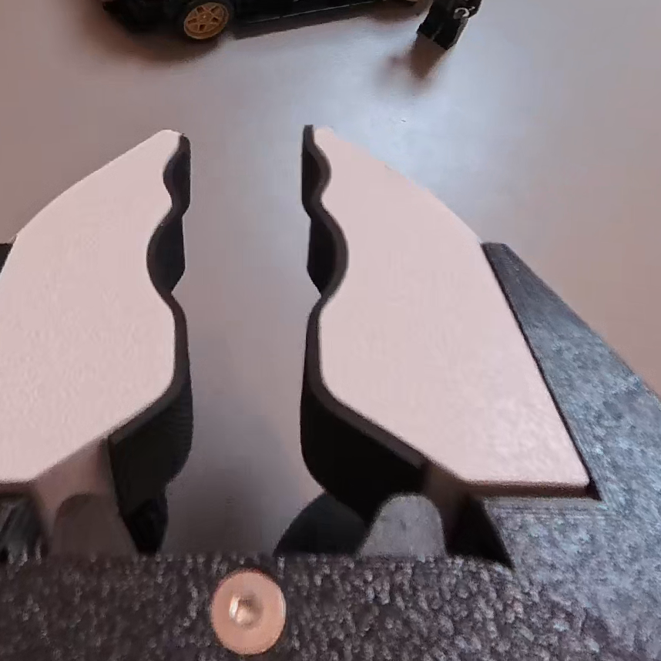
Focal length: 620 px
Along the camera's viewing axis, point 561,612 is two inches out.
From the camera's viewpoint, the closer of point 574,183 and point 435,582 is point 435,582.
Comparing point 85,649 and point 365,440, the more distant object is point 365,440.
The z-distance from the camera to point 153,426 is three inches.
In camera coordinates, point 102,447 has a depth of three inches.
